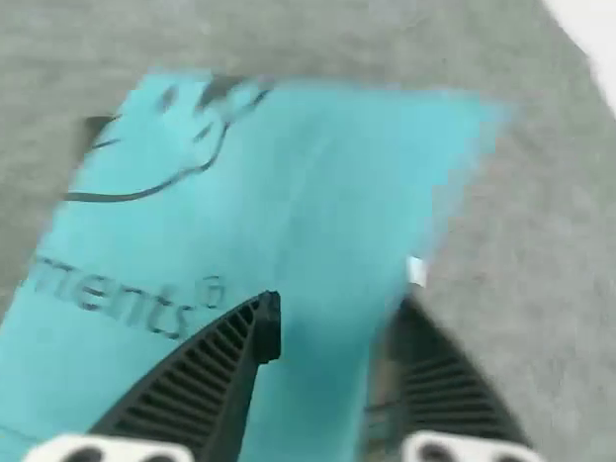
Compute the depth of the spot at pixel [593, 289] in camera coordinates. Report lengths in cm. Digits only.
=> 26.8
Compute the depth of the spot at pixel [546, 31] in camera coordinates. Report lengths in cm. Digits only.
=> 31.7
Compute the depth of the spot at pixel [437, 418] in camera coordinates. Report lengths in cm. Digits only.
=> 8.4
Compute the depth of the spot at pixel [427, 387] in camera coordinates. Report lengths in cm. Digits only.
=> 9.2
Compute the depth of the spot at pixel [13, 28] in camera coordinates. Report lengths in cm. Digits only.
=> 22.5
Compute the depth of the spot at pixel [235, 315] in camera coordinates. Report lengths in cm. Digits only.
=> 12.1
